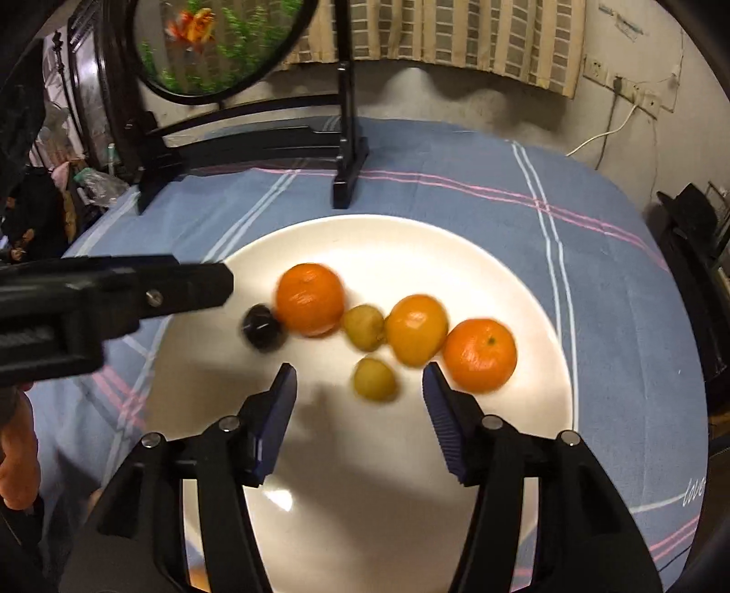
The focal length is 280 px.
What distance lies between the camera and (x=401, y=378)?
0.165 m

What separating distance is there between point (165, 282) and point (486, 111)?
0.956 m

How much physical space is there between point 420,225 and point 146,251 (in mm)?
306

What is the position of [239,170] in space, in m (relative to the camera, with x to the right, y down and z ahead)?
(-0.178, -0.186, 0.351)

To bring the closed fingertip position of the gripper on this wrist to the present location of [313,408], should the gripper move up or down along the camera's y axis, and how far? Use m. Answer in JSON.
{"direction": "down", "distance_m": 0.029}

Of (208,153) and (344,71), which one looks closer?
(344,71)

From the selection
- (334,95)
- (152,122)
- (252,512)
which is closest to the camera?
(252,512)

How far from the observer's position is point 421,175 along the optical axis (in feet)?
0.965

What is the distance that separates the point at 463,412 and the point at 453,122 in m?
0.943

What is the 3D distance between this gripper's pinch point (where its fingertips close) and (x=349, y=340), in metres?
0.041

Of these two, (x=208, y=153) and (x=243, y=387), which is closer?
(x=243, y=387)

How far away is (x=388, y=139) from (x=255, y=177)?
19.7 centimetres

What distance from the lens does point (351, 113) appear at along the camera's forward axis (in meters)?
0.259

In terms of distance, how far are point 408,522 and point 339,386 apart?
0.092 m

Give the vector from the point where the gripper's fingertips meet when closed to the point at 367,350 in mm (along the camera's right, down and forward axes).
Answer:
(3, -5, 39)

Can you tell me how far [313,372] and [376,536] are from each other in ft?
0.353

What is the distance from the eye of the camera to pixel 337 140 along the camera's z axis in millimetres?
288

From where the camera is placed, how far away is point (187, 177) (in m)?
0.364

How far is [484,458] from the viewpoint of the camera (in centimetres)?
6.5

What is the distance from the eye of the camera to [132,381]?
16.8 cm

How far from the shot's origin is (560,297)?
0.601 ft

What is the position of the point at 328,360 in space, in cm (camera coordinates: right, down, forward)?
(-2.1, 3.9, 17.4)

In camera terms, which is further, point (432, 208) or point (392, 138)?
point (392, 138)

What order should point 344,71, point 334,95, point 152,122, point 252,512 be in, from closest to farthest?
point 252,512
point 344,71
point 334,95
point 152,122

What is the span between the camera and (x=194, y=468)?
60 mm

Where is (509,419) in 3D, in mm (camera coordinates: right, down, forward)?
(88, 72, 138)

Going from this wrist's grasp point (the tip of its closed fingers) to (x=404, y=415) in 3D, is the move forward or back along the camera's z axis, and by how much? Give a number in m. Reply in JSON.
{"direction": "forward", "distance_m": 0.022}
